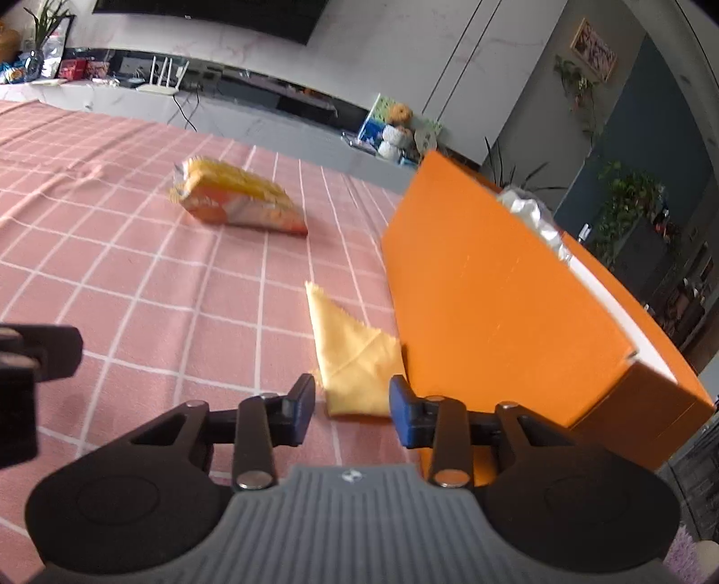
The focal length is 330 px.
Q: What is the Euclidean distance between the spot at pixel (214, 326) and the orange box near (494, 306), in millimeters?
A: 155 millimeters
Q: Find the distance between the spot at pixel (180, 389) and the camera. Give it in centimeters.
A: 14.6 centimeters
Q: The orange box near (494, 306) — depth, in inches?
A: 5.9 inches
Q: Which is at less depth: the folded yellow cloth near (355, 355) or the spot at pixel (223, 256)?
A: the folded yellow cloth near (355, 355)
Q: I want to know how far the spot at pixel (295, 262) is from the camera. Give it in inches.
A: 11.0 inches
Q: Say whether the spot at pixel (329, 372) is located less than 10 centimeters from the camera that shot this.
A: nope
